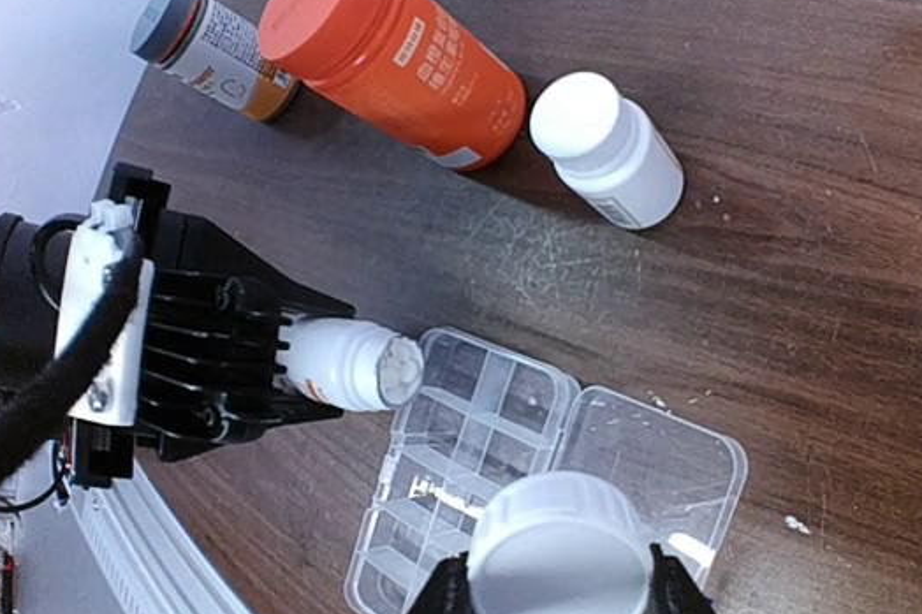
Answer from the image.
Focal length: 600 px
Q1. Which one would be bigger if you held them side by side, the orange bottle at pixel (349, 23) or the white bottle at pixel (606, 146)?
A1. the orange bottle

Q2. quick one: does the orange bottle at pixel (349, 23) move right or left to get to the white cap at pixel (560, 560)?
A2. right

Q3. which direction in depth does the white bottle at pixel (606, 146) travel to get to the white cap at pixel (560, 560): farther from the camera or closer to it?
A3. closer

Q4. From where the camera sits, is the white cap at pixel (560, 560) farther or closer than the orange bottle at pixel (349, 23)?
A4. closer

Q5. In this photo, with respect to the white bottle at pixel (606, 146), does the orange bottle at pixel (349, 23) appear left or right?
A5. left

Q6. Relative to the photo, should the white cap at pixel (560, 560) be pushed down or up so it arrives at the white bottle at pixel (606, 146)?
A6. up

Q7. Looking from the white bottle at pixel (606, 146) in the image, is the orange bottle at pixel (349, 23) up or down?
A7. up

